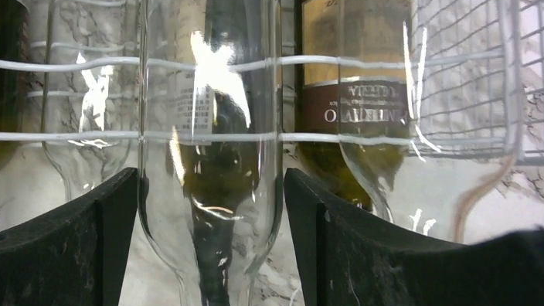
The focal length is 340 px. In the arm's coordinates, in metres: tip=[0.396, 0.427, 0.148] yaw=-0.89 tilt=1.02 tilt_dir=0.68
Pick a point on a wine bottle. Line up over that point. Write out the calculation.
Wine bottle: at (219, 96)
Spot straight below the gripper: (213, 175)
Offset right in the image ~ 0.003 m
Offset up in the image ~ 0.037 m
Image right, in the arm's axes = (cos(yaw), sin(yaw)) = (cos(-0.89), sin(-0.89)) = (0.629, -0.777)
Image up, in the arm's axes = (-sin(yaw), cos(yaw)) = (0.777, 0.629)
Move = offset right * image right + offset up * image up = 0.003 * (0.629, -0.777) + 0.037 * (0.777, 0.629) = (0.031, 0.021) m
Goal = tip + move = (0.396, 0.427) + (0.031, 0.021) = (0.427, 0.448) m
Distance to move = sqrt(0.031**2 + 0.021**2) = 0.037 m
Lined up before the move (within 0.02 m)? 0.037 >= 0.02, so no
